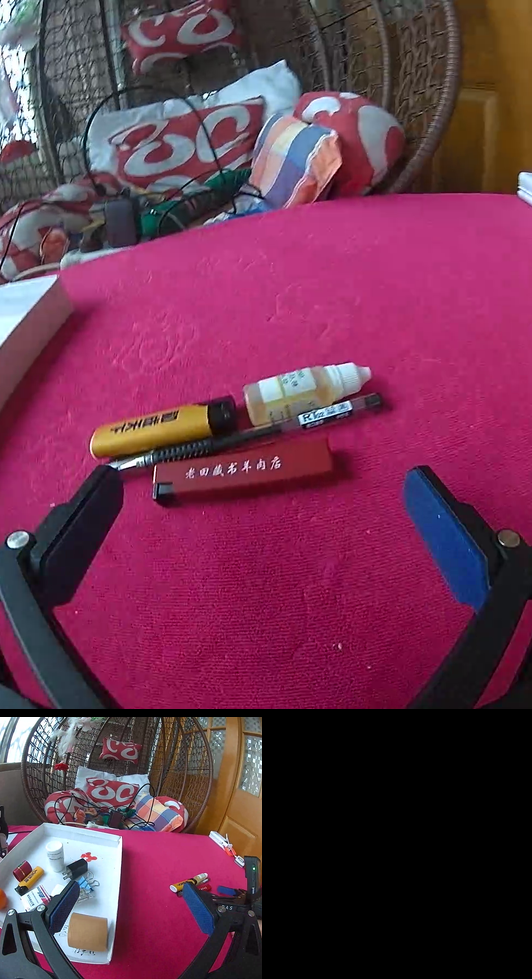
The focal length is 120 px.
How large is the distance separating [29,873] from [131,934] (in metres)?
0.225

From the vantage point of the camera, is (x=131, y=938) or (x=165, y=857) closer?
(x=131, y=938)

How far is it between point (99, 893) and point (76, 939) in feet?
0.373

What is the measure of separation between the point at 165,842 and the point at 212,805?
19.44 inches

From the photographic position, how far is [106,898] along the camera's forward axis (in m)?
0.211

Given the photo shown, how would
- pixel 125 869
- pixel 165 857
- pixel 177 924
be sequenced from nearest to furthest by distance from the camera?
1. pixel 177 924
2. pixel 125 869
3. pixel 165 857

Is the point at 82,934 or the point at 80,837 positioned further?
the point at 80,837

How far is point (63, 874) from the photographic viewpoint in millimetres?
206

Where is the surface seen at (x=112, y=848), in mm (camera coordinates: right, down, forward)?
(-53, 2, 343)

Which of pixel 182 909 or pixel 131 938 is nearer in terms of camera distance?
pixel 131 938

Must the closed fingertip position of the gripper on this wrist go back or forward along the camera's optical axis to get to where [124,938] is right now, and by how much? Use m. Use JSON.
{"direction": "forward", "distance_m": 0.025}

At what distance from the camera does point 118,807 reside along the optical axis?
0.770 metres

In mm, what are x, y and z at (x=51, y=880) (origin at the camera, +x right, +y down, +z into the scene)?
(-159, 64, 205)

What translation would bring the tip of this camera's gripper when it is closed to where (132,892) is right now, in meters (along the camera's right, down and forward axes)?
(0.003, 0.053, 0.107)

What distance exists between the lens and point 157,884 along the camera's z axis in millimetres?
268

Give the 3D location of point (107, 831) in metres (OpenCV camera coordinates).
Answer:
(-0.081, -0.056, 0.428)

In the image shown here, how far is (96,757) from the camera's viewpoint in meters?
0.758

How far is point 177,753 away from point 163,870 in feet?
3.217

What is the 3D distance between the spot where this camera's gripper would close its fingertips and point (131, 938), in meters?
0.109

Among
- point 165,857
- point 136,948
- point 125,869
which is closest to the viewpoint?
point 136,948

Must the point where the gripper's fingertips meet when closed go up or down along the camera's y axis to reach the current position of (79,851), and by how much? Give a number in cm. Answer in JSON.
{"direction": "up", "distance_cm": 2.8}

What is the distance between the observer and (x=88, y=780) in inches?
27.44

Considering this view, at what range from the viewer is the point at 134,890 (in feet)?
0.796

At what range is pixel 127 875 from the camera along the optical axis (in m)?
0.275

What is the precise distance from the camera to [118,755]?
2.396 ft

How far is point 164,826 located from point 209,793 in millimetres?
350

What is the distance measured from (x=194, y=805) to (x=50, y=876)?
742mm
